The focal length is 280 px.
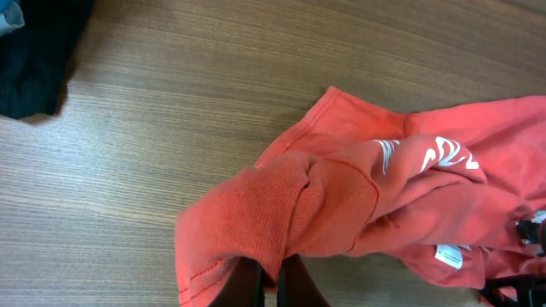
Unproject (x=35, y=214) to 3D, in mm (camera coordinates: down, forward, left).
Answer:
(57, 255, 220)

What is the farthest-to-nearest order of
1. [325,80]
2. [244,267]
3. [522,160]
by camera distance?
[522,160] → [325,80] → [244,267]

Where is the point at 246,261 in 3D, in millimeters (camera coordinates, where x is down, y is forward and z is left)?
(29, 76, 7)

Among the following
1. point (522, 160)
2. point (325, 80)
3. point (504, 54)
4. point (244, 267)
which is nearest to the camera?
point (244, 267)

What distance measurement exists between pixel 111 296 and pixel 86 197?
0.316 ft

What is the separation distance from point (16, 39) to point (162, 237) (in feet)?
0.71

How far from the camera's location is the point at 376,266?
31.7 centimetres

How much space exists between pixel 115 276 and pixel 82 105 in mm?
170

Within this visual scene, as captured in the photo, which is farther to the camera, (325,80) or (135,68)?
(325,80)

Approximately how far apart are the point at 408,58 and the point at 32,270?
1.548ft

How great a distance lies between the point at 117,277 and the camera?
0.860 feet

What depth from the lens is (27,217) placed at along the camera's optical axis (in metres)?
0.25

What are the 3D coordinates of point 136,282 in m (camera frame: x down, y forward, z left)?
(0.124, 0.265, 0.131)

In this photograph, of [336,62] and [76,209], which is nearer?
[76,209]

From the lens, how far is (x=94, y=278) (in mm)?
258

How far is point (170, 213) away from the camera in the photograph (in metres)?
0.28

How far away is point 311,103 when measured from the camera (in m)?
0.33

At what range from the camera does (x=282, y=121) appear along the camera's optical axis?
317mm

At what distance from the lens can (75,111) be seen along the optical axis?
0.27 m

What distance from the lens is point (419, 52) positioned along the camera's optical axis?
1.210ft

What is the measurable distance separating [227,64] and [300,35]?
0.316ft

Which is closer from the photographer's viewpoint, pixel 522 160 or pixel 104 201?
pixel 104 201

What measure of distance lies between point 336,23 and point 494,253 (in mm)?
337
